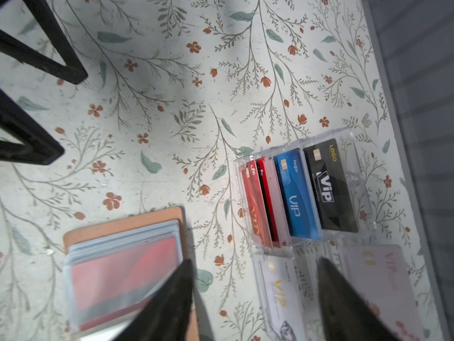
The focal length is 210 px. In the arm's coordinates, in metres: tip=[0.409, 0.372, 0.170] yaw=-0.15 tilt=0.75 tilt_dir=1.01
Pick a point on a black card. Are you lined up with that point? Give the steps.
Black card: at (322, 155)
Going straight down, the gripper lands at: (207, 227)
Gap right in the picture: about 0.102 m
Gap up in the picture: about 0.072 m
Picture right, in the arm's axes = (cos(yaw), sin(yaw)) = (cos(-0.15), sin(-0.15)) = (0.989, -0.149)
Picture up, in the arm's axes = (-sin(yaw), cos(yaw)) = (0.149, 0.989)
Move = gap right * picture right + gap up * picture up = 0.102 * (0.989, -0.149) + 0.072 * (0.149, 0.989) = (0.112, 0.056) m
Goal = tip + move = (0.409, 0.372) + (0.112, 0.056) = (0.521, 0.428) m
Distance to move = sqrt(0.112^2 + 0.056^2) = 0.125 m
Lined up (within 0.02 m)? 0.125 >= 0.02, so no
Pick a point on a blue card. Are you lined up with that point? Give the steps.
Blue card: at (296, 192)
Going straight down, the gripper lands at: (207, 227)
Gap right in the picture: about 0.082 m
Gap up in the picture: about 0.037 m
Picture right, in the arm's axes = (cos(yaw), sin(yaw)) = (cos(-0.15), sin(-0.15)) = (0.989, -0.149)
Picture up, in the arm's axes = (-sin(yaw), cos(yaw)) = (0.149, 0.989)
Move = gap right * picture right + gap up * picture up = 0.082 * (0.989, -0.149) + 0.037 * (0.149, 0.989) = (0.087, 0.024) m
Goal = tip + move = (0.409, 0.372) + (0.087, 0.024) = (0.496, 0.396) m
Distance to move = sqrt(0.087^2 + 0.024^2) = 0.090 m
Lined up (within 0.02 m)? 0.090 >= 0.02, so no
